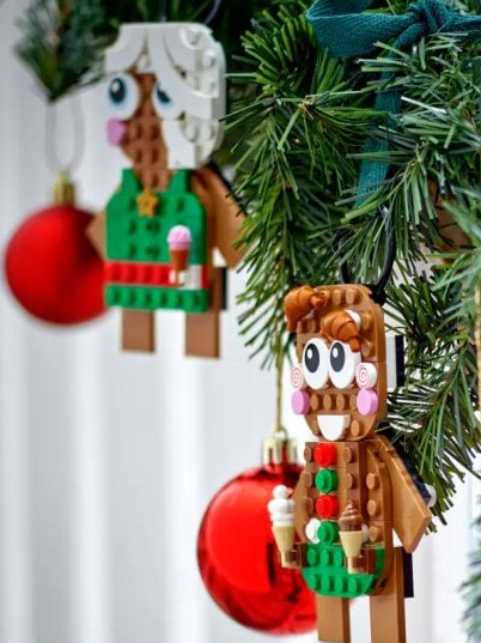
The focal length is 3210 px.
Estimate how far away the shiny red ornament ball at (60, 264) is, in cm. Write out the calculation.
Edge pixels: (57, 203), (57, 326)
Real span ~ 4.4 cm
Apparent span = 326 - 203 = 123 px
Depth = focal length * real span / apparent span = 3210 * 4.4 / 123 = 114.8 cm
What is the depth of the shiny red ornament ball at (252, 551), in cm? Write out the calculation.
Edge pixels: (256, 466), (276, 635)
Real span ~ 5.5 cm
Apparent span = sqrt((276 - 256)**2 + (635 - 466)**2) = 170 px
Depth = focal length * real span / apparent span = 3210 * 5.5 / 170 = 103.9 cm
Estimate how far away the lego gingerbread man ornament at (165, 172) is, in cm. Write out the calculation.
Edge pixels: (170, 23), (153, 352)
Real span ~ 11.1 cm
Apparent span = sqrt((170 - 153)**2 + (352 - 23)**2) = 329 px
Depth = focal length * real span / apparent span = 3210 * 11.1 / 329 = 108.3 cm
